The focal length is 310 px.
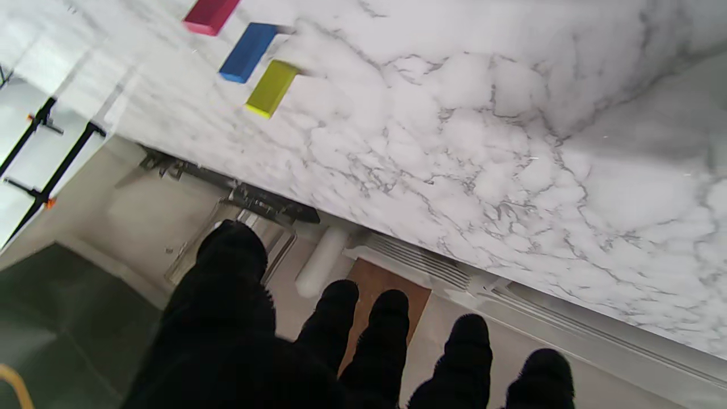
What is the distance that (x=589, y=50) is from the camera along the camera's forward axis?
0.132 m

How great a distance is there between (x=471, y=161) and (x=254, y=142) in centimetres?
31.0

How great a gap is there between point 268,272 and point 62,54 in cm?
48.5

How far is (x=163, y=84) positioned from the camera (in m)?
0.377

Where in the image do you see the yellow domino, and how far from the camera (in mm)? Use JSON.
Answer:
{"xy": [271, 88], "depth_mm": 229}

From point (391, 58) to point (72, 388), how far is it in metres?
0.961

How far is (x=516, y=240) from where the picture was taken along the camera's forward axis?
361mm

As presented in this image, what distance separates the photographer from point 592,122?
6.49 inches

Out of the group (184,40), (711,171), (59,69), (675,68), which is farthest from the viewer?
(59,69)

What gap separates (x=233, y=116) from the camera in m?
0.379

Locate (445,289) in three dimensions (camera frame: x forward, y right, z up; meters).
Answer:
(0.578, 0.165, -0.135)

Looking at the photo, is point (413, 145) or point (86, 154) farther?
point (86, 154)

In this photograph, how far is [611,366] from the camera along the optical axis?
0.484 metres

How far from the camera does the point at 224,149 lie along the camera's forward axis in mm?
540

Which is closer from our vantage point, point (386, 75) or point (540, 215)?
point (386, 75)

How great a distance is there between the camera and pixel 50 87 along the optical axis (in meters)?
0.662

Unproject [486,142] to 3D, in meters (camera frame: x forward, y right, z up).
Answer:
(0.220, 0.092, 0.053)

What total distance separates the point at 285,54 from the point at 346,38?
0.060 metres
